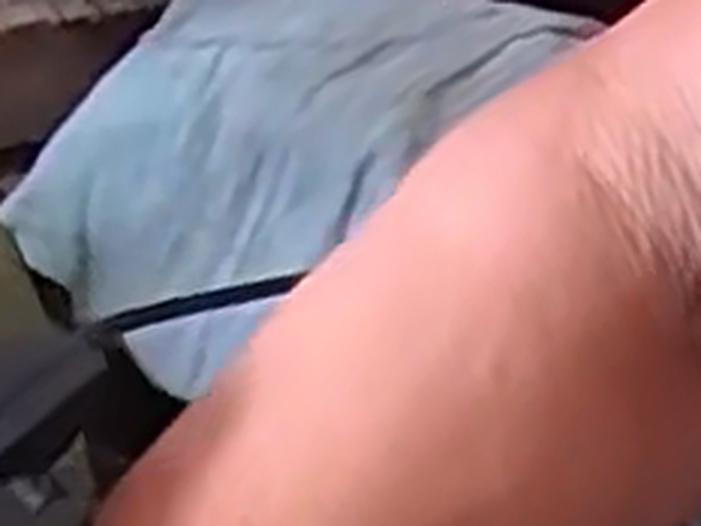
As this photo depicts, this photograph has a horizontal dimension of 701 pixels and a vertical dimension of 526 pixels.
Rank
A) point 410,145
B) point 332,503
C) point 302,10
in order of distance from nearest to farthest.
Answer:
point 332,503 → point 410,145 → point 302,10

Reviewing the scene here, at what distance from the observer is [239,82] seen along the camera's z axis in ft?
1.83

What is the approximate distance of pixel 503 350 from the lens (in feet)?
0.98

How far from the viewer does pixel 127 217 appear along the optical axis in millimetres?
576

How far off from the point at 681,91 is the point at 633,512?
75 mm

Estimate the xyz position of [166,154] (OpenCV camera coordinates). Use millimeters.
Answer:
(-56, -33, 563)

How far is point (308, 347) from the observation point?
0.30 m

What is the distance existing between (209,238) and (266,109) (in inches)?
1.71

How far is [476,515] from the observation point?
0.29 meters

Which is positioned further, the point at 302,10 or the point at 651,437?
the point at 302,10

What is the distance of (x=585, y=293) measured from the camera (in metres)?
0.31

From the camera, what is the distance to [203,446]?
0.961 ft

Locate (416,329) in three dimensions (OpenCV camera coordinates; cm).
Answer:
(1.1, 1.1, 30.1)

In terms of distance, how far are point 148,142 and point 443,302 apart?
27.6 cm

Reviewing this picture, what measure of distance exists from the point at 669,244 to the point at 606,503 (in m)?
0.05

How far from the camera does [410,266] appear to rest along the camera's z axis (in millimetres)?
314

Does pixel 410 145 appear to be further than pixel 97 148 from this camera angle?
No

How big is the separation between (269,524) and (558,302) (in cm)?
6.4

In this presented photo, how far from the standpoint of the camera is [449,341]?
0.981 ft

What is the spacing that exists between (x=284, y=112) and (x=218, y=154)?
0.02 meters

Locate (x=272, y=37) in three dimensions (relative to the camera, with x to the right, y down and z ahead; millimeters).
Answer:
(-24, -70, 566)

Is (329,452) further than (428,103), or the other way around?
(428,103)

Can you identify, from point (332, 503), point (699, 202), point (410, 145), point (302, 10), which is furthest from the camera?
point (302, 10)
